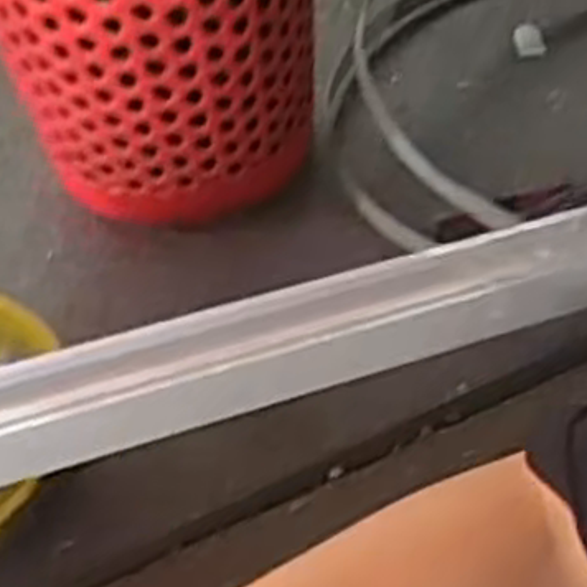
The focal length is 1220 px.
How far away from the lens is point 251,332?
1.977 feet

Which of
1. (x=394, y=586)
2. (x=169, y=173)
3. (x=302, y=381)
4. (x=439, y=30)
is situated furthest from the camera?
(x=439, y=30)

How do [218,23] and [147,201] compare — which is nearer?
[218,23]

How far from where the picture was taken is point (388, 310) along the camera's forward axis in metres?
0.618

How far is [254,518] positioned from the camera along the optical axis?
0.622 meters

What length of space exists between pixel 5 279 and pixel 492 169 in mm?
327

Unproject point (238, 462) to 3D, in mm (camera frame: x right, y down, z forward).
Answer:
(-30, 91, 653)

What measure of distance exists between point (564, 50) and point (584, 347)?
0.323 meters

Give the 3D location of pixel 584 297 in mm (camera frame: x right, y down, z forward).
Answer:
(158, 2, 652)

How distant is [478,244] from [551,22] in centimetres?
36.7

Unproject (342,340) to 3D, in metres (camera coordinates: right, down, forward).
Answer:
(0.024, 0.024, 0.604)

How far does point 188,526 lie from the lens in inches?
24.41

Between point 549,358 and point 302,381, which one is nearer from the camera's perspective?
point 302,381

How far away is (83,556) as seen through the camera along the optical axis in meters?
0.627

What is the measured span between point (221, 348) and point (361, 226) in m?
0.236

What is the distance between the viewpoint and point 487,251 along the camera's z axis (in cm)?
64.6

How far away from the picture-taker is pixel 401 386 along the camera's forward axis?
663 mm

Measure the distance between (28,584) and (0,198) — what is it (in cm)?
33.6

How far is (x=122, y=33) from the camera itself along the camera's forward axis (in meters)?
0.706

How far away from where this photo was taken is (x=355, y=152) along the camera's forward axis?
0.831 m

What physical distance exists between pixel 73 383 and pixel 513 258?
238mm

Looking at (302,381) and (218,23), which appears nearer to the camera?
(302,381)

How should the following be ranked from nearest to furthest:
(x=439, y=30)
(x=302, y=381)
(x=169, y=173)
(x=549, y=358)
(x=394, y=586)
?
(x=394, y=586), (x=302, y=381), (x=549, y=358), (x=169, y=173), (x=439, y=30)
